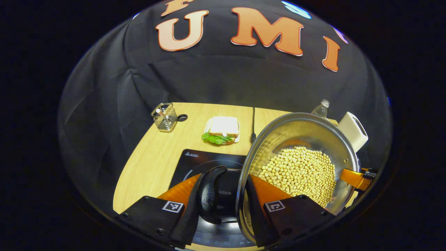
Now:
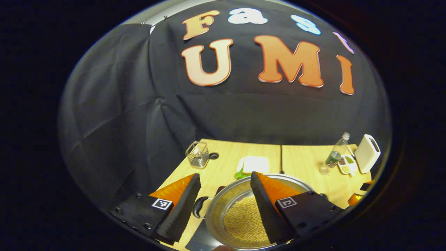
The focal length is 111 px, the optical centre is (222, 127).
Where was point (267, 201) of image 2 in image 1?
on the gripper
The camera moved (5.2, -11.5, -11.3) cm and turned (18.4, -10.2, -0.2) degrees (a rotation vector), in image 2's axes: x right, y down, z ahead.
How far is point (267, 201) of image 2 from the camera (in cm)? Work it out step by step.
Same point in image 1: it moves with the camera, so can't triangulate
Depth by eye ~ 7.1 cm
